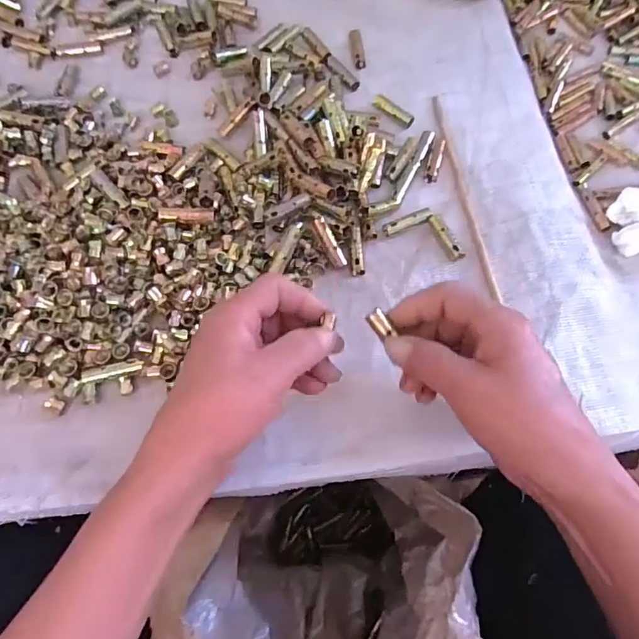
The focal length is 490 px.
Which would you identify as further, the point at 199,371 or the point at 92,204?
the point at 92,204

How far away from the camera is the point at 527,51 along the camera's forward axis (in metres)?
0.48

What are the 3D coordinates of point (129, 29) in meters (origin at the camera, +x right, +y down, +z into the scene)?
(-0.186, -0.284, 0.476)

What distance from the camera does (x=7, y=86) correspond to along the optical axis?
449 millimetres

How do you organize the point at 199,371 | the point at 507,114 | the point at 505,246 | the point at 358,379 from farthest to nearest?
the point at 507,114
the point at 505,246
the point at 358,379
the point at 199,371

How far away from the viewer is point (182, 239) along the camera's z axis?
37.0cm

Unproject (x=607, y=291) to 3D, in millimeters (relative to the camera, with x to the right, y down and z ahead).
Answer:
(220, -21, 371)

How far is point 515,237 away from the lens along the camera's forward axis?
378 millimetres

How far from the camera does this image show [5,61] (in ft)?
1.51

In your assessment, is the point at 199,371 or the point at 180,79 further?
the point at 180,79

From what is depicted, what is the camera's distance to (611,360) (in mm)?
343

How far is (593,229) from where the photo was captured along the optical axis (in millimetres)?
404

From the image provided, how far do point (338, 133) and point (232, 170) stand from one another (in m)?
0.09

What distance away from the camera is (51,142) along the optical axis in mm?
416

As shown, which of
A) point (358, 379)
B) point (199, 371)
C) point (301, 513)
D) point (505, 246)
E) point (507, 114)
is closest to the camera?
point (199, 371)

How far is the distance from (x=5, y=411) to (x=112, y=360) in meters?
0.08

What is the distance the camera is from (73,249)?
13.94 inches

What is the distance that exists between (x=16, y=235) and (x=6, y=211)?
3.5cm

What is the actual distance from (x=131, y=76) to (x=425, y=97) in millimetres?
277

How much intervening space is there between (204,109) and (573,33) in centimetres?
37.6

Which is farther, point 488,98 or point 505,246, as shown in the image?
point 488,98

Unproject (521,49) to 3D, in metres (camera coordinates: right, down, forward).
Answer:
(0.203, -0.271, 0.488)

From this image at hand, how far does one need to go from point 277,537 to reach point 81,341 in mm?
289
